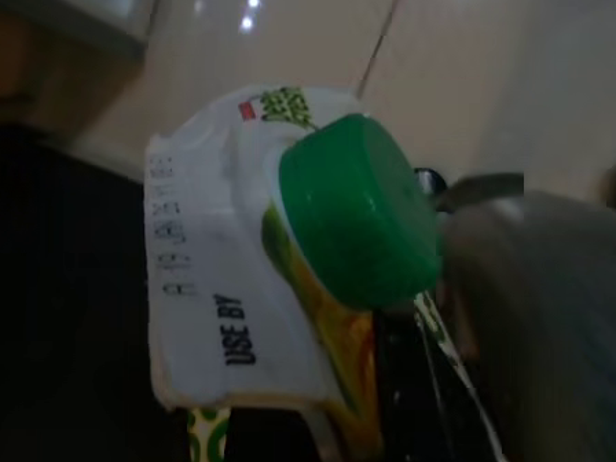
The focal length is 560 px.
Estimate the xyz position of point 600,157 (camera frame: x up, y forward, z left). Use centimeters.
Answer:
(8.3, 62.9, -32.9)

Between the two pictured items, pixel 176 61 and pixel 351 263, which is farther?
pixel 176 61

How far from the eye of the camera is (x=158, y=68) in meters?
0.653

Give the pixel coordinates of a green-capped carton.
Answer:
[278, 275]

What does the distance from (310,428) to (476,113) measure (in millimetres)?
609

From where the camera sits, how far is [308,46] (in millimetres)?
632

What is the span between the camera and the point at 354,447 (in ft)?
0.222

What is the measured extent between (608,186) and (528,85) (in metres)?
0.145

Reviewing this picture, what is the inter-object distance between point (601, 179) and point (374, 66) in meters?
0.285

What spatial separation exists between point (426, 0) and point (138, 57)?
1.087 feet

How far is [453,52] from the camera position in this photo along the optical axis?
0.619m

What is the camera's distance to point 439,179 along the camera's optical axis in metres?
0.627

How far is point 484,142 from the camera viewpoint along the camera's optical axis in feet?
2.055

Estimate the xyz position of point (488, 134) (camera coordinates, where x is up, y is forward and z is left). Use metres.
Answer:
(0.108, 0.625, -0.202)

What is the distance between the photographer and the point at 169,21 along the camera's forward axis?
2.109ft

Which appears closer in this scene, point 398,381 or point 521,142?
point 398,381

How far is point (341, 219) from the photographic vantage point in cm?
6.8

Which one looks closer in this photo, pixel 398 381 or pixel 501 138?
pixel 398 381
